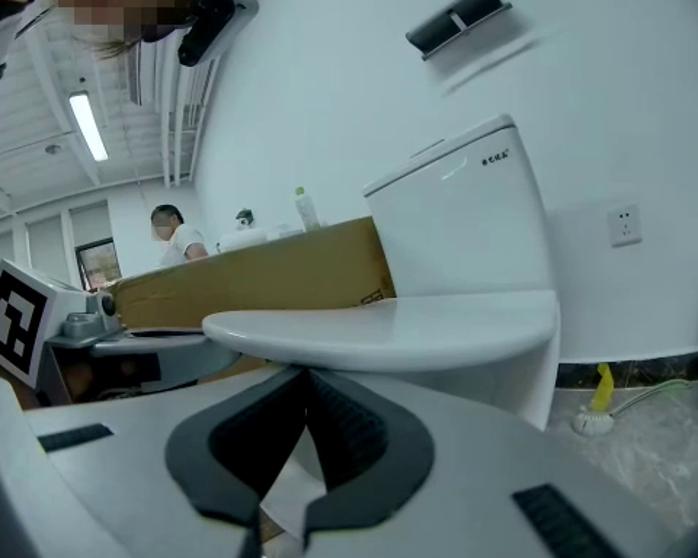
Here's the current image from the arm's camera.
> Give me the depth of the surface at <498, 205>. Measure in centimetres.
33.3
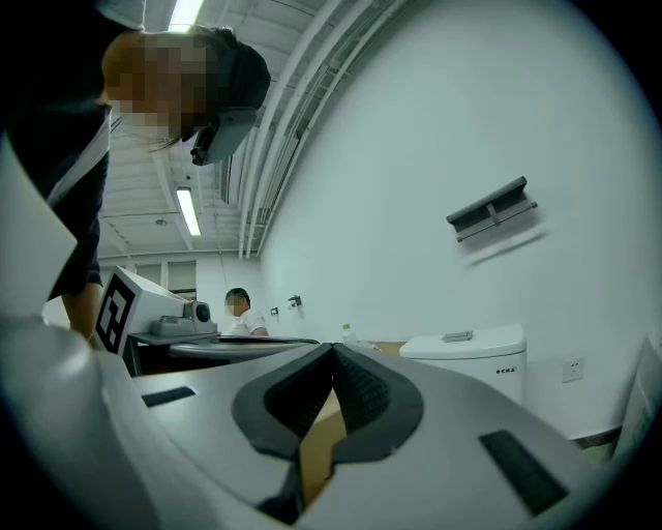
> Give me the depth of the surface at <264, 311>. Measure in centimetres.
337.0
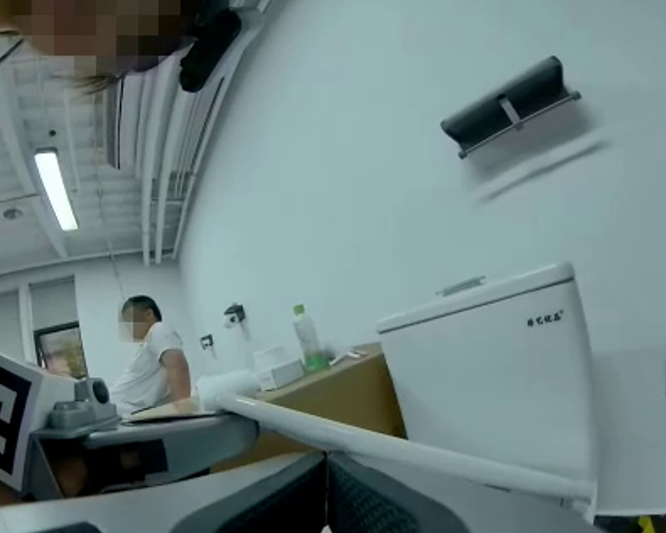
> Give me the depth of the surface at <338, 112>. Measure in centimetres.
89.9
